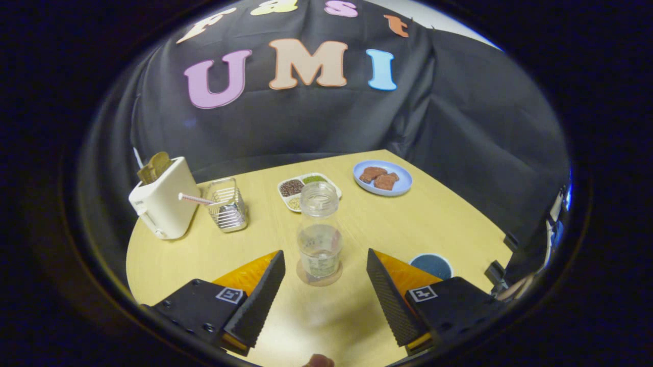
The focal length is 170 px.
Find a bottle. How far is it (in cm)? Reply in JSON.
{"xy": [318, 233], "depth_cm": 16.7}
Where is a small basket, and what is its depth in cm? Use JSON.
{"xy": [227, 212], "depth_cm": 28.0}
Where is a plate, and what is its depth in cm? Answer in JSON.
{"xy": [402, 185], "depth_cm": 47.9}
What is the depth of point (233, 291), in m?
0.06
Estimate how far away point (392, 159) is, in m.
0.66
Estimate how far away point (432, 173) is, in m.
0.96
